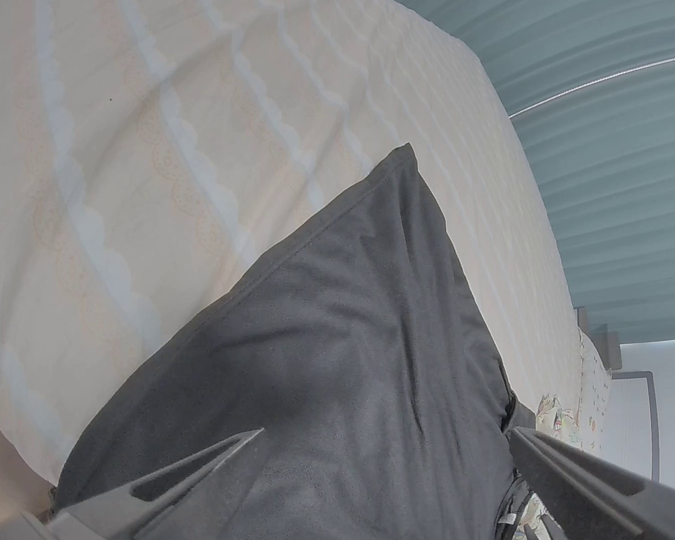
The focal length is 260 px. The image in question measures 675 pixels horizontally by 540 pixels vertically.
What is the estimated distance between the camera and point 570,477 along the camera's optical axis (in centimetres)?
3.8

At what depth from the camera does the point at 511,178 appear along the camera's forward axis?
0.620 metres

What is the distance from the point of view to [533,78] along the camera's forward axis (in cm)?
93.7

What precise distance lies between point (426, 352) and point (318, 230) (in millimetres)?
148

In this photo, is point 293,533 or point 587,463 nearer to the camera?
point 587,463

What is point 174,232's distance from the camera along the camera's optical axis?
0.474 ft

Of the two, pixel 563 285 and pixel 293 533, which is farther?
pixel 563 285

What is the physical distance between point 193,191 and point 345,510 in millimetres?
239

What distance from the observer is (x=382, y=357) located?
0.206m

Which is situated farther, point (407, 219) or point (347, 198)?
point (407, 219)

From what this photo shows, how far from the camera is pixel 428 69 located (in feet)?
1.436

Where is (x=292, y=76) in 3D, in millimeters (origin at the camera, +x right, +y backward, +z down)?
(-48, -225, -182)

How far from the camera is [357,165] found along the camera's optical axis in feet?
0.810

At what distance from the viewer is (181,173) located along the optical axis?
0.153 m

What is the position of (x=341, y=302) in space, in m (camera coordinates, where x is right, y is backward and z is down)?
(0.003, -0.197, 0.024)

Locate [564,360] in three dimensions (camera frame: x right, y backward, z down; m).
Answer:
(0.814, -0.696, 0.312)

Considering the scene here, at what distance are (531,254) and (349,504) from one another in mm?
709

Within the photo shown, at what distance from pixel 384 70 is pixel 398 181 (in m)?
0.206

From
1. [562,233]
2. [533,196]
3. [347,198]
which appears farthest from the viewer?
[562,233]

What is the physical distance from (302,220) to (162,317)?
0.371ft

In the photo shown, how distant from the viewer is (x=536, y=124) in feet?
3.430

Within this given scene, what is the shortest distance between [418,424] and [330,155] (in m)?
0.256

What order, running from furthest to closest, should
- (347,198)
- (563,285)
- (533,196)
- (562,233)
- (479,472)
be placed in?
(562,233) → (563,285) → (533,196) → (479,472) → (347,198)
